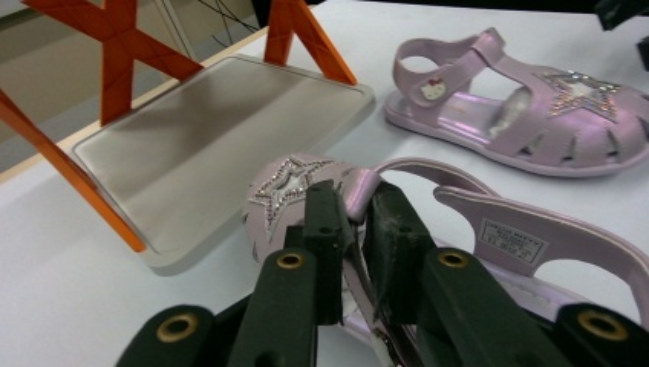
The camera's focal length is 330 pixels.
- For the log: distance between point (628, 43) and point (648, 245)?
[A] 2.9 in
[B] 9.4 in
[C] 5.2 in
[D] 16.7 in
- B
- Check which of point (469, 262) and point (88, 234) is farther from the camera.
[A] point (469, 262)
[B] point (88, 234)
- B
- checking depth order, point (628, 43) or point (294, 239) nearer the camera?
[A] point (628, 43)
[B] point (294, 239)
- B
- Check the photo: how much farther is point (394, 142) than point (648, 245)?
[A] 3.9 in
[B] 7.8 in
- A
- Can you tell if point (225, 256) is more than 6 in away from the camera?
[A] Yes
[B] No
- A
